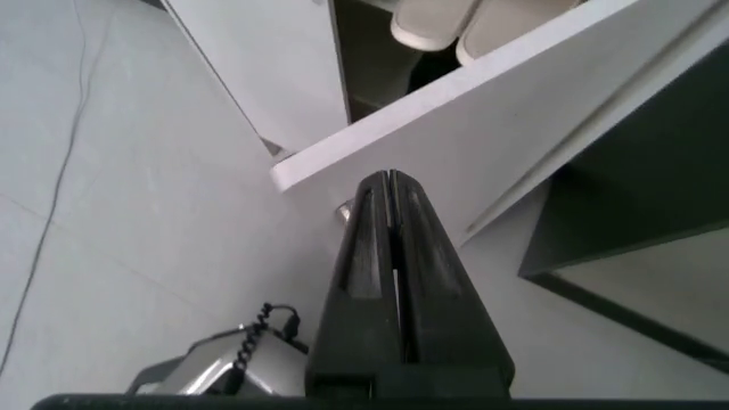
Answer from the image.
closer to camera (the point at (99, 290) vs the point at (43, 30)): the point at (99, 290)
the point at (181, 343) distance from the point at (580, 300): 41.0 in
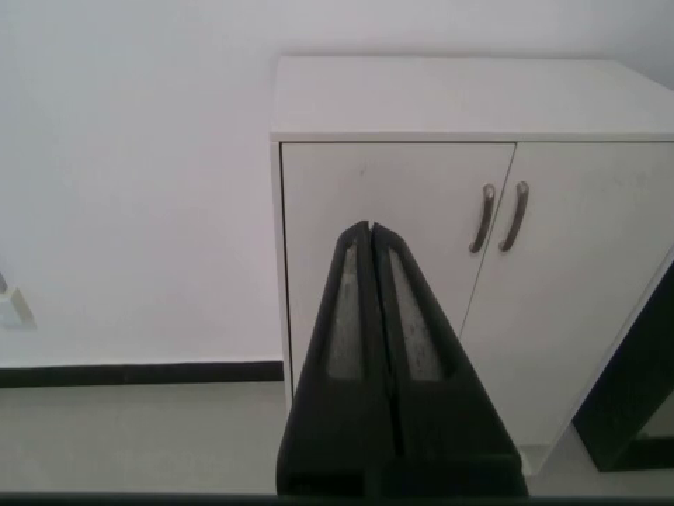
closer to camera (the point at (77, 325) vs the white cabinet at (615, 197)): the white cabinet at (615, 197)
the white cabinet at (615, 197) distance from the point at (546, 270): 5.1 in
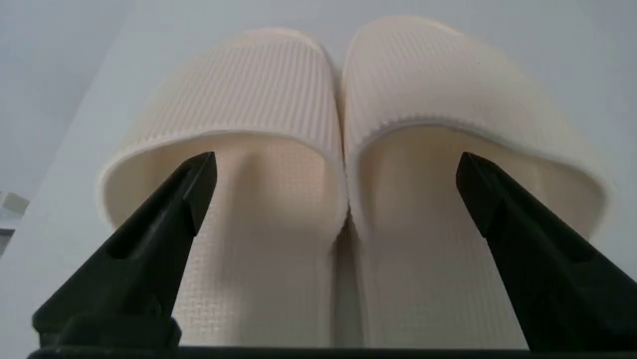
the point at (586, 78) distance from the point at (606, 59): 1.0 in
